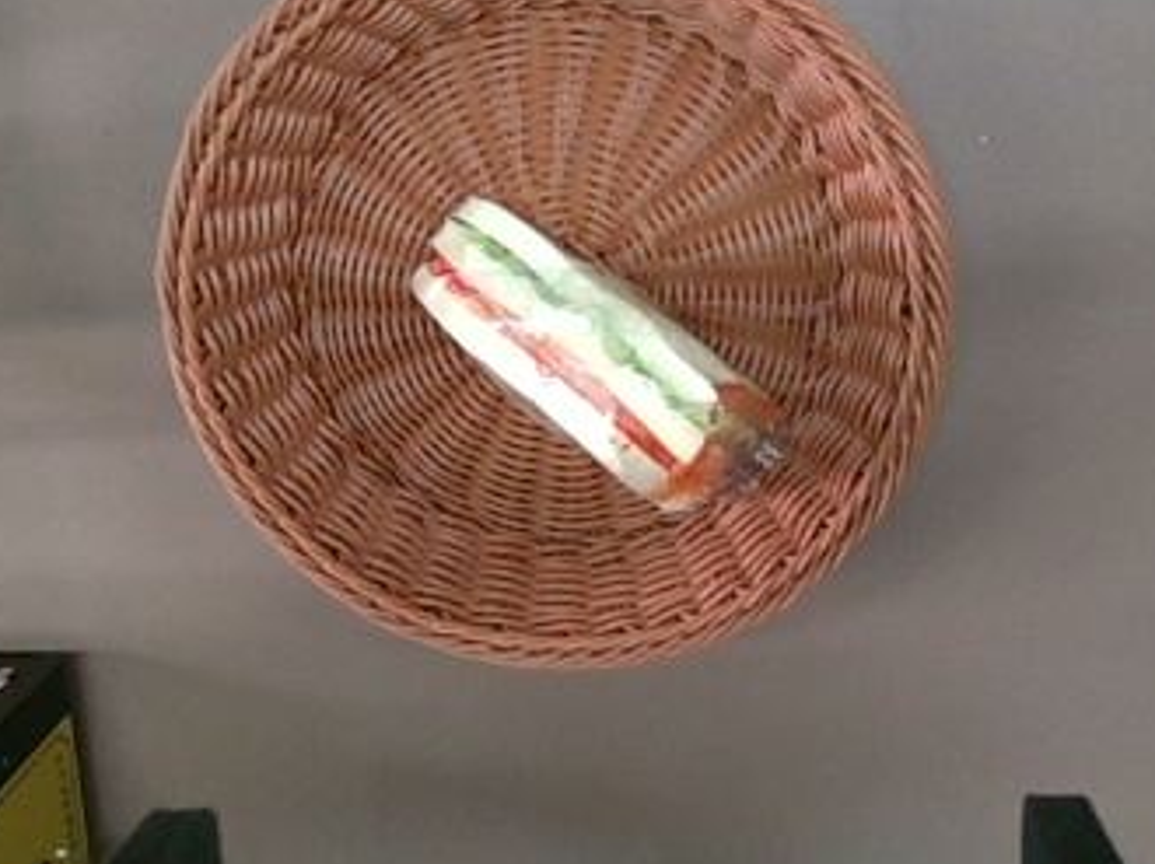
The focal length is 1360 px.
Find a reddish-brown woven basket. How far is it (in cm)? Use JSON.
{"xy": [600, 68], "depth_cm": 52.7}
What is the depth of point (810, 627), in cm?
59.6
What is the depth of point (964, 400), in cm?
57.3
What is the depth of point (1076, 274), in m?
0.561
